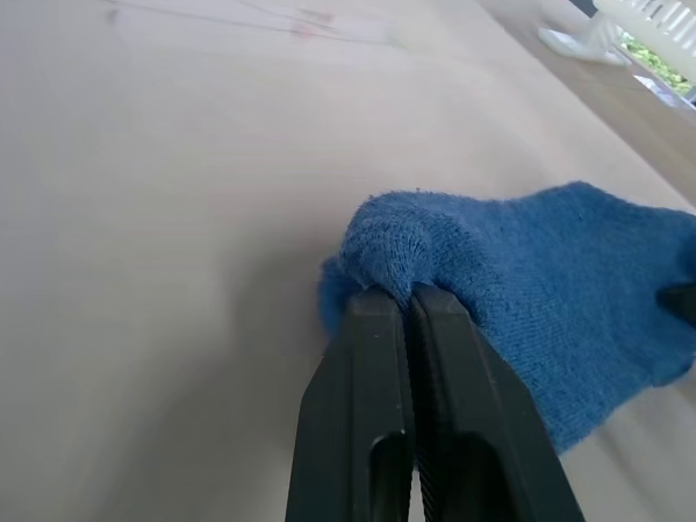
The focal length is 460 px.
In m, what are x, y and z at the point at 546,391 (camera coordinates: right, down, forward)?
(0.049, 0.032, 0.113)

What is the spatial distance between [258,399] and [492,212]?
0.291 feet

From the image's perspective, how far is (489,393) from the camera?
63mm

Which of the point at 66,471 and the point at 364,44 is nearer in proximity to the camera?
the point at 66,471

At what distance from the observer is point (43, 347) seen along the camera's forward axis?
100 mm

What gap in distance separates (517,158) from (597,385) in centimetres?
15.9

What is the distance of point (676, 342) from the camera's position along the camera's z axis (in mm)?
172

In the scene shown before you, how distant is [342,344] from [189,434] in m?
0.052

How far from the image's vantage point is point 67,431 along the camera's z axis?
0.092 m

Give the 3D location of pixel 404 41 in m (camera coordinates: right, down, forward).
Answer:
(0.037, -0.144, 0.300)

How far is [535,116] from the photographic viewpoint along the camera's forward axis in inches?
12.11

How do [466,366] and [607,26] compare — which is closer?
[466,366]

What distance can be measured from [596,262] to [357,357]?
0.128 meters

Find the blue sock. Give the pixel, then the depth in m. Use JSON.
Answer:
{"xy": [564, 299], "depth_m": 0.139}

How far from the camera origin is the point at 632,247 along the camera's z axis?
17.1 cm

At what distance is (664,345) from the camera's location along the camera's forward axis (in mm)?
167

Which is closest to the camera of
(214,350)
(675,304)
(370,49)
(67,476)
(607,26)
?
(67,476)

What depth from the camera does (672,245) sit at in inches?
6.87
